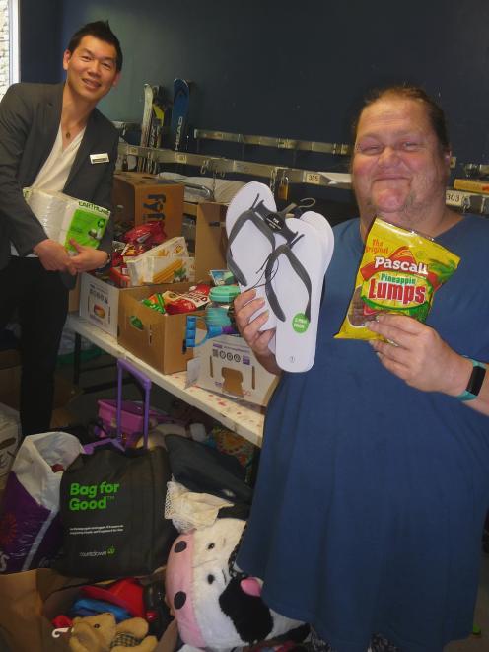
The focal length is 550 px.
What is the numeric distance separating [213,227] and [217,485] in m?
1.01

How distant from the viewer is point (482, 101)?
7.63ft

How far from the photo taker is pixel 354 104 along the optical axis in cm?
280

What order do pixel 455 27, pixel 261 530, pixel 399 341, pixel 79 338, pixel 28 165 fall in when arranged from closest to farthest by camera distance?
pixel 399 341 → pixel 261 530 → pixel 28 165 → pixel 455 27 → pixel 79 338

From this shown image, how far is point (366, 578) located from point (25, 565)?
125cm

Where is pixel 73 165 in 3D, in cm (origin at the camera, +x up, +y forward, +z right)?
(58, 200, -62)

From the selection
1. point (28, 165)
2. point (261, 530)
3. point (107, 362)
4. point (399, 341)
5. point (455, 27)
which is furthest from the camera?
point (107, 362)

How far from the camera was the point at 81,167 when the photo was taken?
2.02 metres

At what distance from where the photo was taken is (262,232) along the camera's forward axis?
3.39 feet

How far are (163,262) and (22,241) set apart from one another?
1.73 ft

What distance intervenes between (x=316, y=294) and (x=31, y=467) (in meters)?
1.27

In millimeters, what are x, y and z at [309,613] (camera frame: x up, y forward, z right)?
(-536, 1029, 121)

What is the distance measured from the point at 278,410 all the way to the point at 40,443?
1154 millimetres

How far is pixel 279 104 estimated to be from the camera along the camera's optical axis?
10.5 feet

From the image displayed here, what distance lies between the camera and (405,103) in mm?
938

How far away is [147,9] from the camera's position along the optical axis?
4.20 metres

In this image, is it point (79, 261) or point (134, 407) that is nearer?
point (79, 261)

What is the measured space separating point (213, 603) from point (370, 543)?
0.58 metres

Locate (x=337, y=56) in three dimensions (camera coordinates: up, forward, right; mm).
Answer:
(1388, 2842, 480)

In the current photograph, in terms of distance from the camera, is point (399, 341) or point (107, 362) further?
point (107, 362)

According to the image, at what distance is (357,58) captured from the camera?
9.04ft

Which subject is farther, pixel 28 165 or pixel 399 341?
pixel 28 165

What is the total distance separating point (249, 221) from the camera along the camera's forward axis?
3.44 feet
